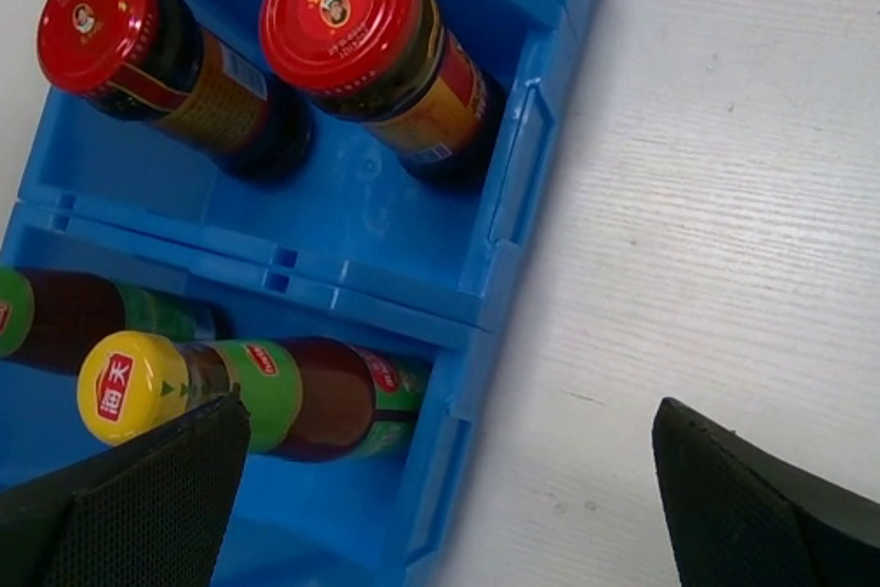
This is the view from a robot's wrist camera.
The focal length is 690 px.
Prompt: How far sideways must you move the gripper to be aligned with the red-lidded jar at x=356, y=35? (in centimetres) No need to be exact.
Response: Left by 4 centimeters.

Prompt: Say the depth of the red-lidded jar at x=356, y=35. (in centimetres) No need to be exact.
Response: 25 centimeters.

